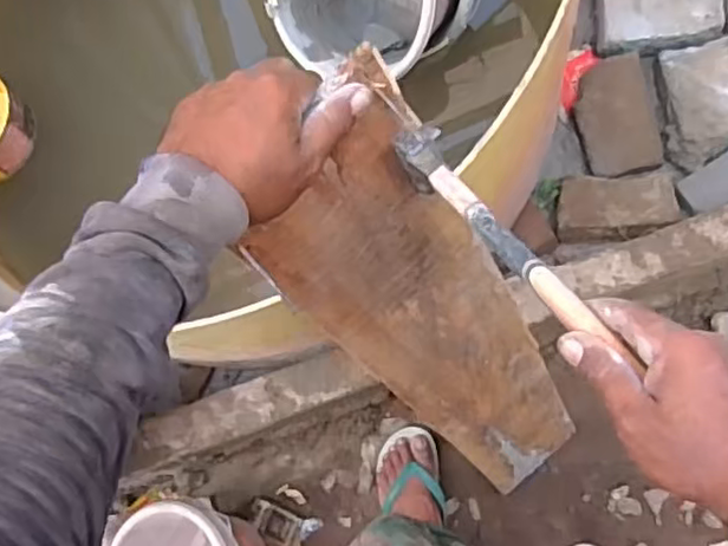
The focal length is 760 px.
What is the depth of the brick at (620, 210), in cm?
124.6
